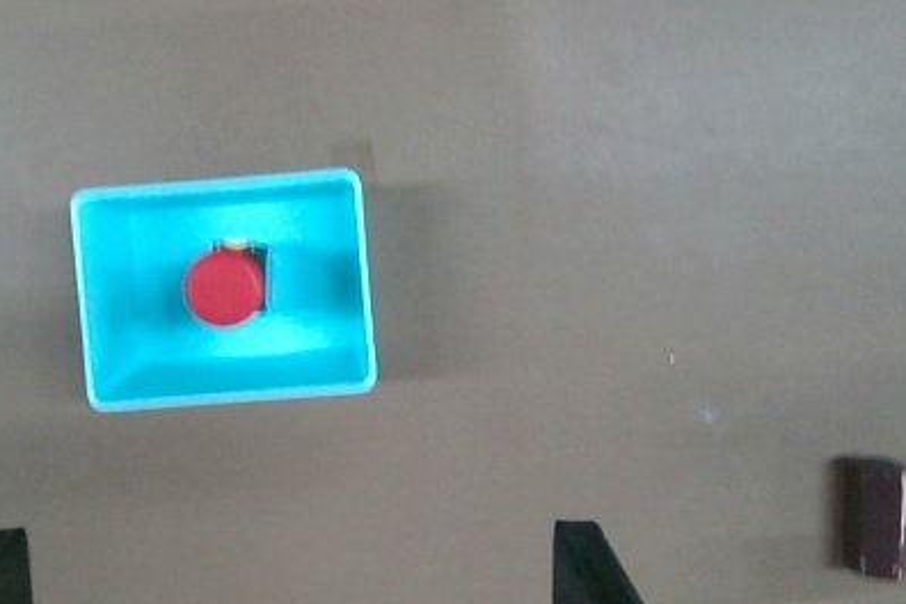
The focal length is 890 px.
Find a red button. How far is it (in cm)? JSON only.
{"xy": [225, 280], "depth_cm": 42.7}
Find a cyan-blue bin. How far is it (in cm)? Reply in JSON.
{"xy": [149, 351], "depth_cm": 50.7}
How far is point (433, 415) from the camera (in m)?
0.506
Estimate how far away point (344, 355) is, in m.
0.486
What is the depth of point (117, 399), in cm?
44.3
